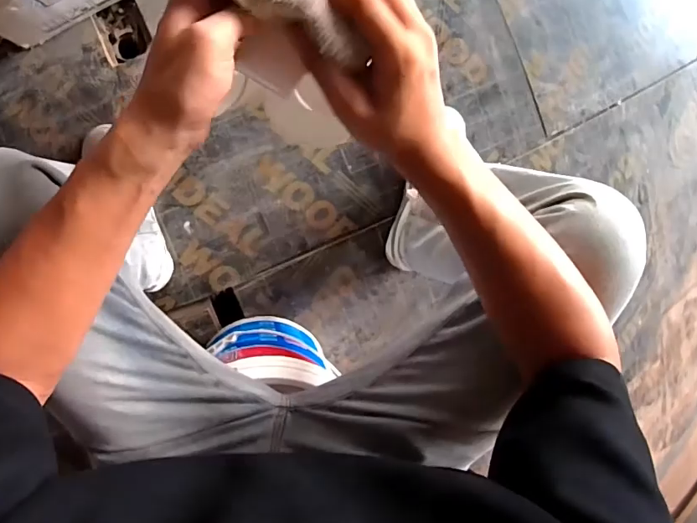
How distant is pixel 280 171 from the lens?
2.671 ft

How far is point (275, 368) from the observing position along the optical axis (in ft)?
2.048

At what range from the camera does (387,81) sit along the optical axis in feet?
0.974

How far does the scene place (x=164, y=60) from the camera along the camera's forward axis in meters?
0.256

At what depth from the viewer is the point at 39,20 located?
22.39 inches

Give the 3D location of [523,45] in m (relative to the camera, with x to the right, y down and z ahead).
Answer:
(0.334, -0.370, 0.838)

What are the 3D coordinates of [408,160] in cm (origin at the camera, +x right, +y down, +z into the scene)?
(4.0, -6.5, 33.5)

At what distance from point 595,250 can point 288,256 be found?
543 millimetres

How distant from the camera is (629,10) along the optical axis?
86.6 centimetres

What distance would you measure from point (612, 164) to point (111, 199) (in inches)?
37.75

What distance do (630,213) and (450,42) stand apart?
1.715 ft

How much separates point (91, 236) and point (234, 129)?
21.25 inches

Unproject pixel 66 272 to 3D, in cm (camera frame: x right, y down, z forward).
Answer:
(-17.3, 1.1, 28.5)

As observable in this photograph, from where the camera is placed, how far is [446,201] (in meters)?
0.350

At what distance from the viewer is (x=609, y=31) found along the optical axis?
0.865 m

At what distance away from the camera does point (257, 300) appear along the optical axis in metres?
0.853
